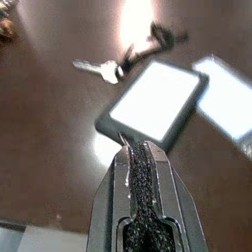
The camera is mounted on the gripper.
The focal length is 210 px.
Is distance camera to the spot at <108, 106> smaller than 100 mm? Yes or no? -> No
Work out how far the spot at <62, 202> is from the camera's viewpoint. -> 146 mm
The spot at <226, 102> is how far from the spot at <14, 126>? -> 188 mm
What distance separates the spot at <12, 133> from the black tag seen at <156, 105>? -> 129 mm
